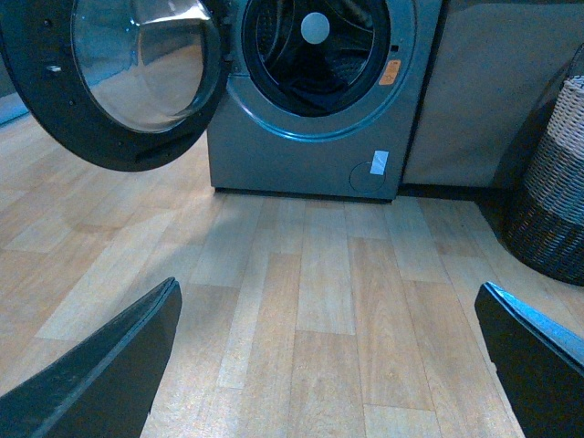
Which has the larger distance to the camera, the spot at <367, 340> or the spot at <268, 271>? Reply in plain English. -> Of the spot at <367, 340> and the spot at <268, 271>, the one sitting further away is the spot at <268, 271>.
Depth to the spot at <241, 98>, please. Reply in plain English. -> Looking through the camera, the spot at <241, 98> is about 1023 mm away.
Estimate the distance from the camera to the spot at <39, 318>. Reply in plain English. -> The spot at <39, 318> sits 765 mm from the camera.
Going by depth from the camera, is the spot at <431, 228> the nearer one relative to the spot at <64, 273>? -> No
Camera-to-spot at <69, 285> range? Reply in plain English. -> The photo places the spot at <69, 285> at a depth of 850 mm.
What's the straight distance from the spot at <69, 285> over to the spot at <64, 273>? Reply in plain English. -> A straight line from the spot at <69, 285> to the spot at <64, 273> would be 53 mm long.
Straight-line distance, the spot at <39, 318> to the spot at <268, 271>? Reply in plain English. -> The Euclidean distance from the spot at <39, 318> to the spot at <268, 271> measures 509 mm.
